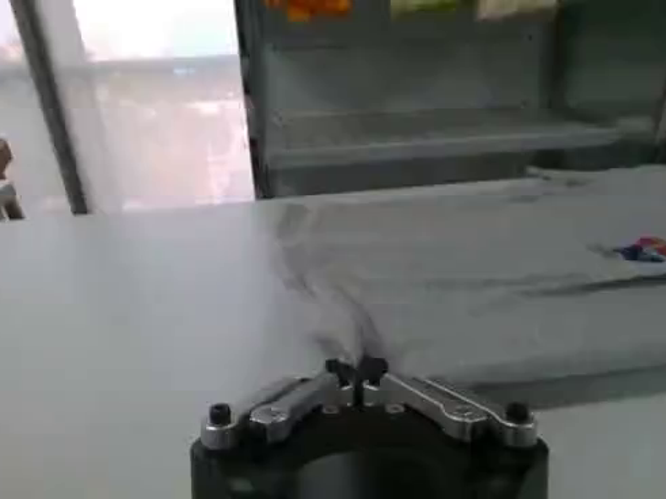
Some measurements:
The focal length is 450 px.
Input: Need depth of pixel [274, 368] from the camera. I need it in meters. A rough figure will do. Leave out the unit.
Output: 0.26
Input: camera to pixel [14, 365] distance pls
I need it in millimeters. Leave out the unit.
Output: 270
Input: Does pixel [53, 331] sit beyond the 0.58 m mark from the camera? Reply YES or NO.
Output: NO
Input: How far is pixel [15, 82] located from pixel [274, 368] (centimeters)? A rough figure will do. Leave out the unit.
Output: 169
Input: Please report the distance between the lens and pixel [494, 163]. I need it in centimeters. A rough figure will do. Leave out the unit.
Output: 149
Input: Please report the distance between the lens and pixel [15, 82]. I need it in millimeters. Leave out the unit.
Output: 1450
